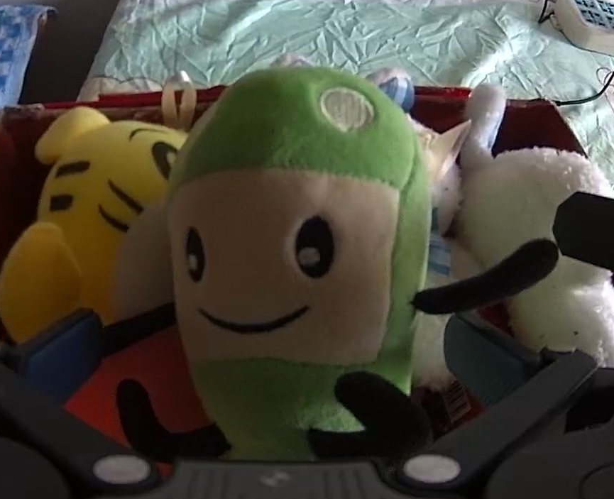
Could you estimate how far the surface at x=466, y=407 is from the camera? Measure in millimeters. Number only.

222

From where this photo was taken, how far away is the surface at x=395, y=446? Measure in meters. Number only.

0.109

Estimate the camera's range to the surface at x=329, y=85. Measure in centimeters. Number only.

13.1

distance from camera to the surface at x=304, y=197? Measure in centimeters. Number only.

12.2

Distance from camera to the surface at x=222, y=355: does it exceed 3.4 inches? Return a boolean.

True

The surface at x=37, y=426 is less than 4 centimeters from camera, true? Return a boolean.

False

